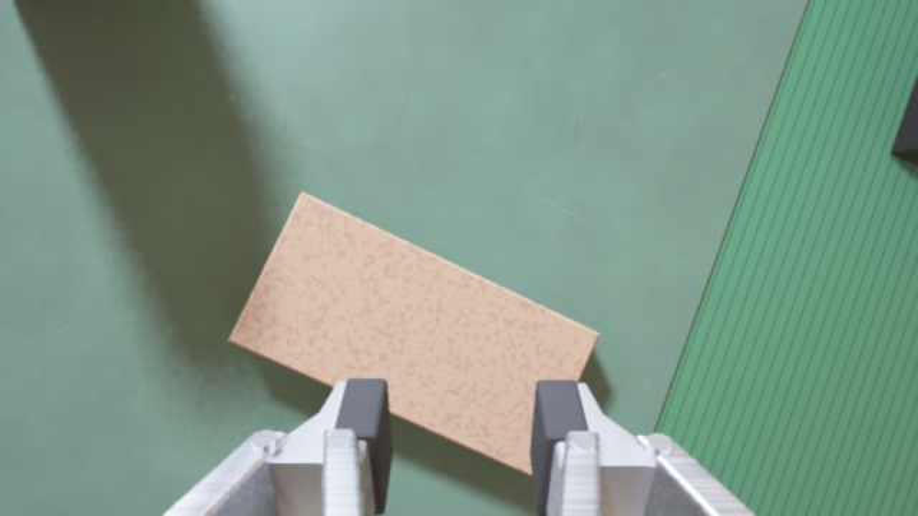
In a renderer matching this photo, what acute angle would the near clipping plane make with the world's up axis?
approx. 84°
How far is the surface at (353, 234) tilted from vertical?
approx. 90°
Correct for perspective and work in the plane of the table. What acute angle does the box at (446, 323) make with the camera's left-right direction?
approx. 25°
